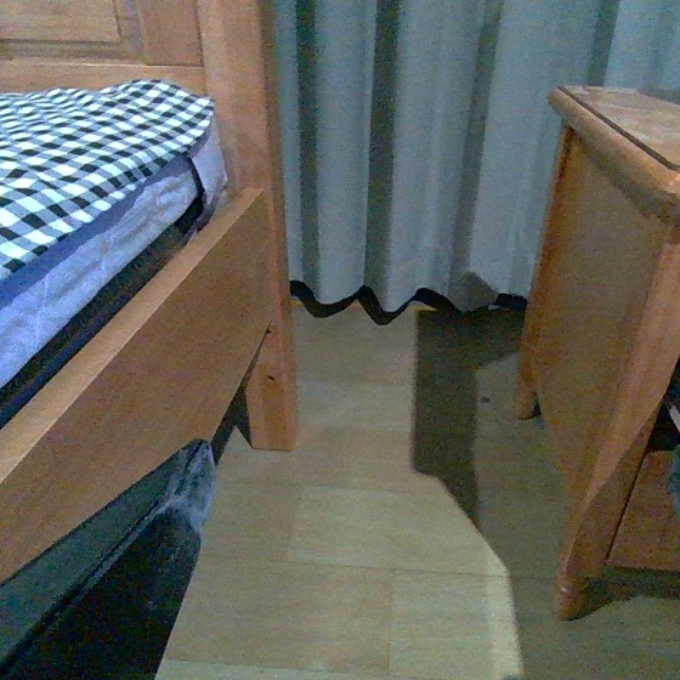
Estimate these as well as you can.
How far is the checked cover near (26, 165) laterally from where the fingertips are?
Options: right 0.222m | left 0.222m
left 0.222m
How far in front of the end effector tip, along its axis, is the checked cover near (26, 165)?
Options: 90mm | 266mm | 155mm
266mm
